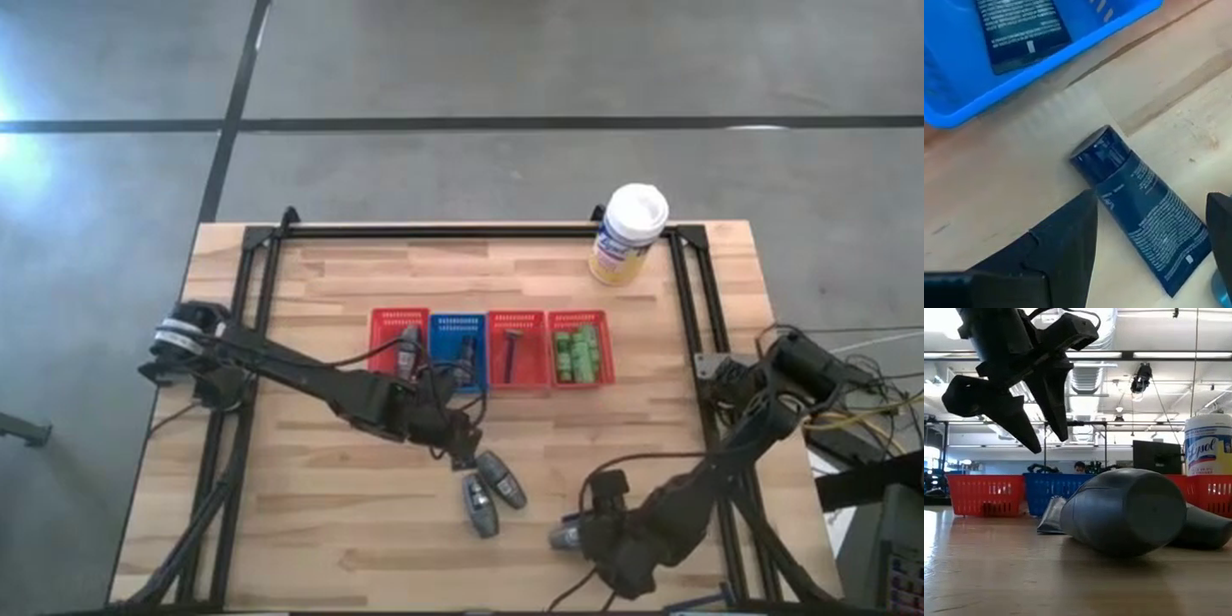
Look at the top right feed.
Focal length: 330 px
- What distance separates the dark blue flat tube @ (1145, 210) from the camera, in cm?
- I'd say 17 centimeters.
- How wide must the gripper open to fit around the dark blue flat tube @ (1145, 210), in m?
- It measures about 0.03 meters.
